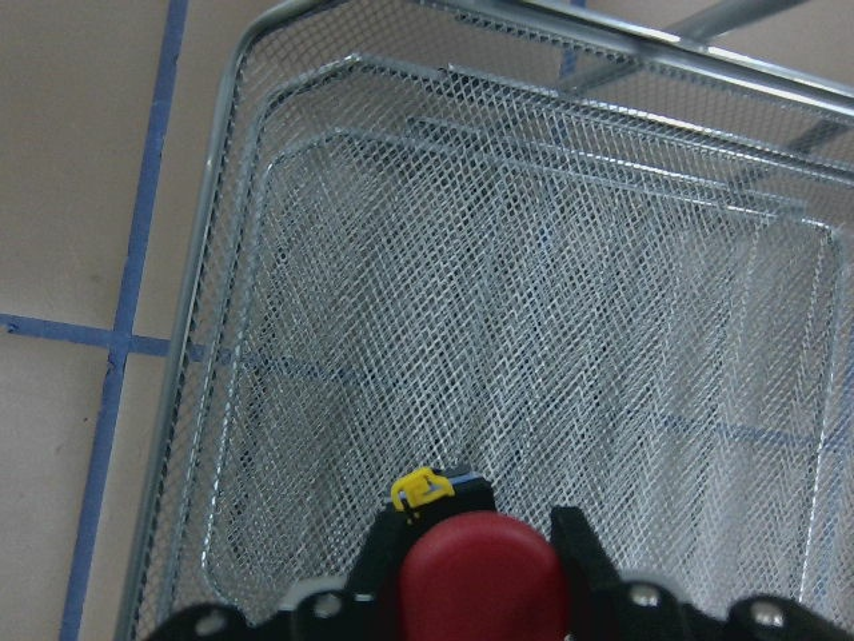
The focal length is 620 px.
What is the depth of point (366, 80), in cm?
25.0
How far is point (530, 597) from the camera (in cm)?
13.0
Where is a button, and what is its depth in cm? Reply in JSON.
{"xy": [482, 582], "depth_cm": 12.9}
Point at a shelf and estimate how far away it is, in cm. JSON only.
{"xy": [535, 333], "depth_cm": 37.3}
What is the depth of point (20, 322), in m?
0.338
